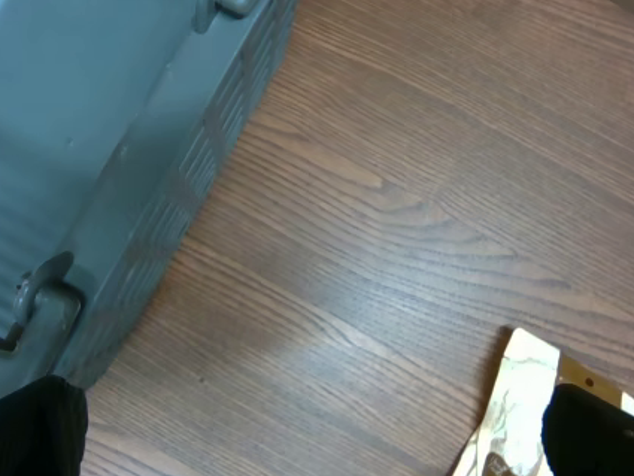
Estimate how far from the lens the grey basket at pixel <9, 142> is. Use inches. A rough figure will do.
Roughly 15 inches.
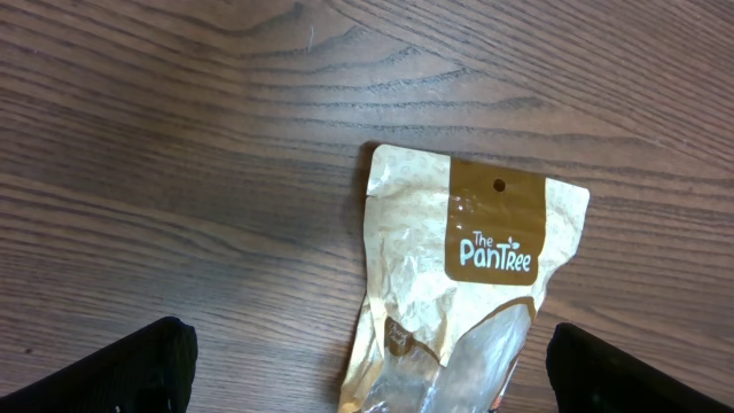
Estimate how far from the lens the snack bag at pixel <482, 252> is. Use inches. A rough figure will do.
Roughly 8 inches.
